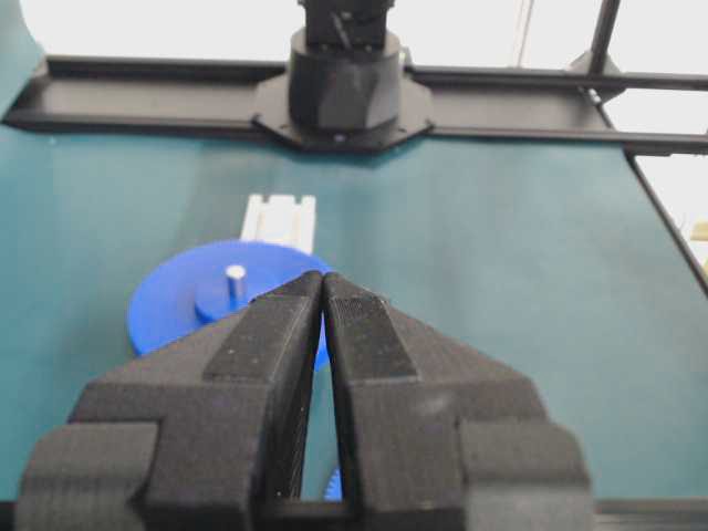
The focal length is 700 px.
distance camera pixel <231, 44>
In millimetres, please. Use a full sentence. From the lens, pixel <231, 44> is about 1041 millimetres away.
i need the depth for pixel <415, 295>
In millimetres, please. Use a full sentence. The estimated depth of pixel <415, 295> from the camera is 512 millimetres.
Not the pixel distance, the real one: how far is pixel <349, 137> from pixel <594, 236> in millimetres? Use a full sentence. Measured point to point, pixel <349, 137> and pixel <594, 236> are 250 millimetres apart.
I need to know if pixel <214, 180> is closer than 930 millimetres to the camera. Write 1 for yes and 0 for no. 1
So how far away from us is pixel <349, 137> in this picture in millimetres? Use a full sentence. Pixel <349, 137> has a depth from the camera of 691 millimetres.
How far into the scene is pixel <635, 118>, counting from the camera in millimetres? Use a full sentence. The distance from the camera to pixel <635, 118> is 1016 millimetres.
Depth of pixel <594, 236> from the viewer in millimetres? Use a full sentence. Seen from the camera, pixel <594, 236> lies at a depth of 585 millimetres.
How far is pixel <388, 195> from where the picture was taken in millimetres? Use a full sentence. The distance from the camera to pixel <388, 195> is 636 millimetres.
